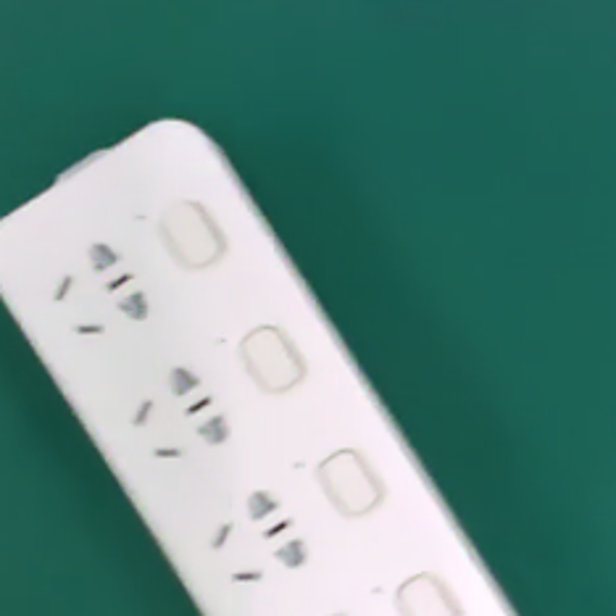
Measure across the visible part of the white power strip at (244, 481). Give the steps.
True size ≈ 7.6 cm
Edges: (156, 537), (376, 398)
Size in pixels = √((376 - 156)² + (537 - 398)²) = 260 px
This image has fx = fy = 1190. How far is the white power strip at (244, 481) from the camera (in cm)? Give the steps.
Distance from the camera = focal length · true size / size in pixels = 1190 · 7.6 / 260 = 34.8 cm
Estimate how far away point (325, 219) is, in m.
0.37
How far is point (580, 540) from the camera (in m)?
0.37
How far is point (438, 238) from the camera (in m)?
0.37
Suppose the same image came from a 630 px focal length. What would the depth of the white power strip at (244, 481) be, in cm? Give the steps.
Distance from the camera = focal length · true size / size in pixels = 630 · 7.6 / 260 = 18.4 cm
